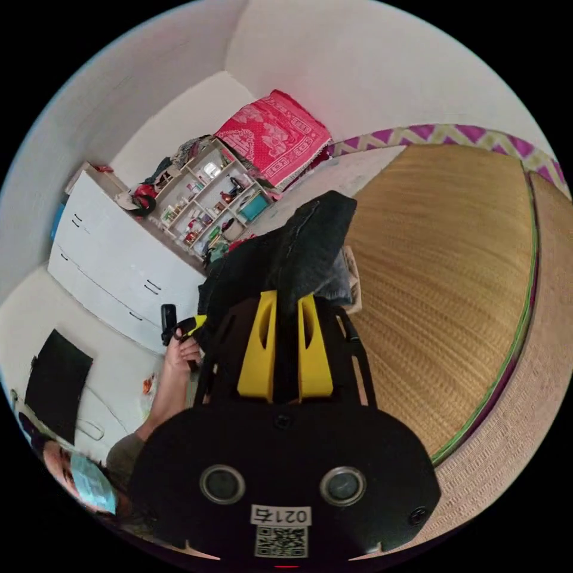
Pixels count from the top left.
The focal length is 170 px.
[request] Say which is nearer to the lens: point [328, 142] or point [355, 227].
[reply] Point [355, 227].
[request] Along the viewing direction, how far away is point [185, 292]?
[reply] 1.57 meters.
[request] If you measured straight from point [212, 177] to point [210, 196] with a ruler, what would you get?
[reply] 0.22 meters.
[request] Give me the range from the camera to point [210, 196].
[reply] 1.69 meters.
